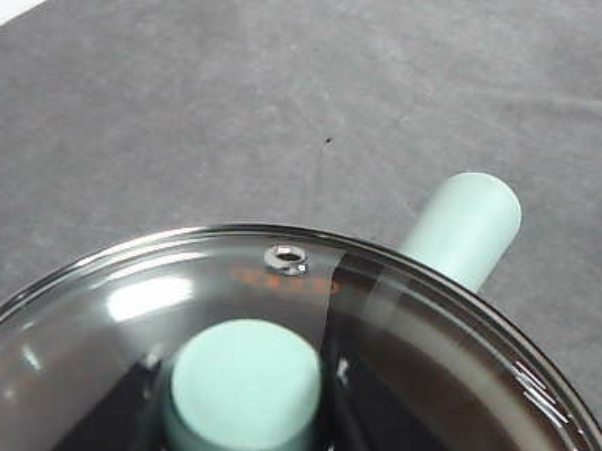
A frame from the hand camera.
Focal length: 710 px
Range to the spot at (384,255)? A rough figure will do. Around 20 cm.
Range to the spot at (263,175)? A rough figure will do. Around 44 cm.
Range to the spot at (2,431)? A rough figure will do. Around 17 cm.
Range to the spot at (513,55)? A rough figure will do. Around 55 cm.
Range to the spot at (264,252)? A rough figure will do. Around 21 cm.
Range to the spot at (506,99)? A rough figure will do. Around 51 cm.
